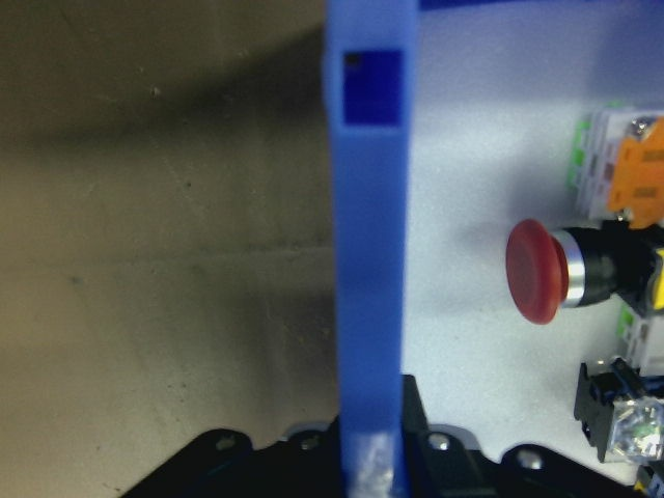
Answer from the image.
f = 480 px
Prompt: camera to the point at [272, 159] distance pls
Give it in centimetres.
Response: 21.3 centimeters

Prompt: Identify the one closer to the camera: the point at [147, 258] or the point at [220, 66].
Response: the point at [220, 66]

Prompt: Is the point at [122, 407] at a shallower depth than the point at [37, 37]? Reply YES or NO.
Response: NO

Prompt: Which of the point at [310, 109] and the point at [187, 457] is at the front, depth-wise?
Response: the point at [187, 457]

